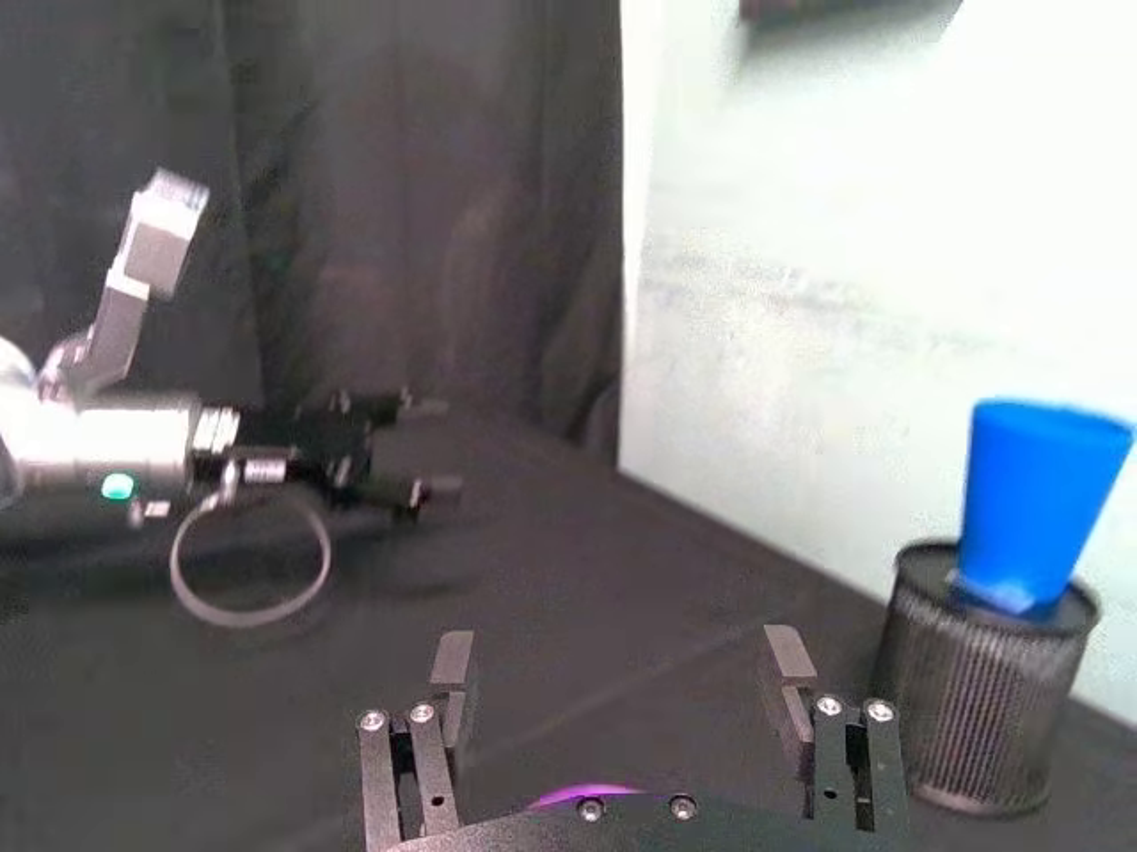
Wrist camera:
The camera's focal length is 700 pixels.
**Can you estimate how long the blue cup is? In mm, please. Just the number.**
96

